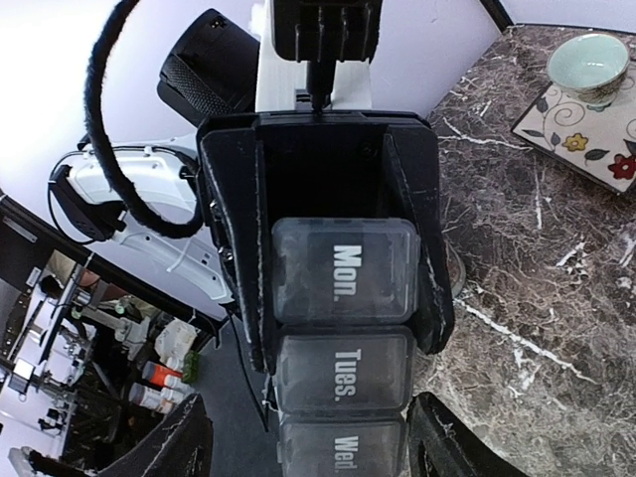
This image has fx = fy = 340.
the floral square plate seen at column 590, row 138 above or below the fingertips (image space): Above
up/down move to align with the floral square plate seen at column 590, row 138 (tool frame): Up 67 millimeters
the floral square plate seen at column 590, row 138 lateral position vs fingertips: Right 344 millimeters
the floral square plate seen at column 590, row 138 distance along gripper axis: 267 millimeters
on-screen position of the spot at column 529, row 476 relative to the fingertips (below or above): Below
